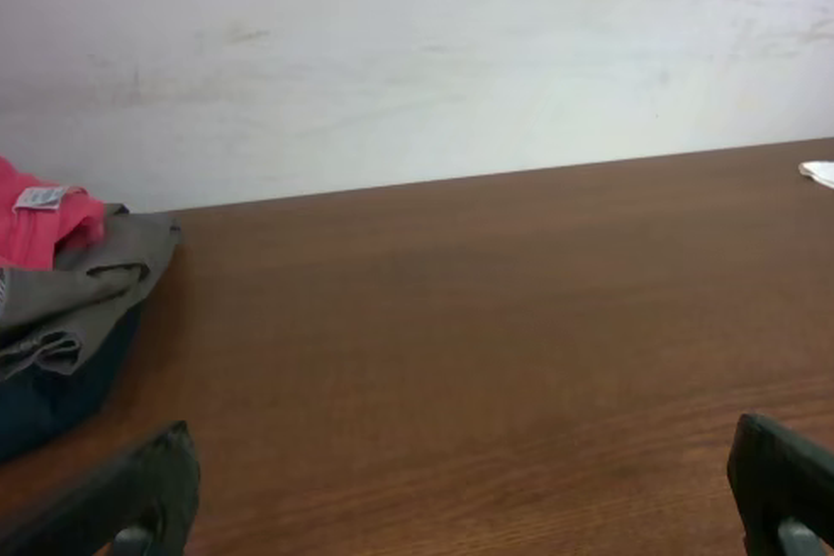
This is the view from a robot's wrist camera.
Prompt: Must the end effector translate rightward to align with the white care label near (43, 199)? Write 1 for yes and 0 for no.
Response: 0

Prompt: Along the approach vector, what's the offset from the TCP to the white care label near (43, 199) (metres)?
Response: 0.280 m.

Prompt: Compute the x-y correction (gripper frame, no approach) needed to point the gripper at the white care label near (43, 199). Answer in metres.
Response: Left: 0.292 m, down: 0.060 m.

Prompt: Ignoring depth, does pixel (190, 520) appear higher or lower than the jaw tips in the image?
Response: Lower.

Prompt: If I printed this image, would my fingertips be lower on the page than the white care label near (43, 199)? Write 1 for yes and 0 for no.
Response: 1.

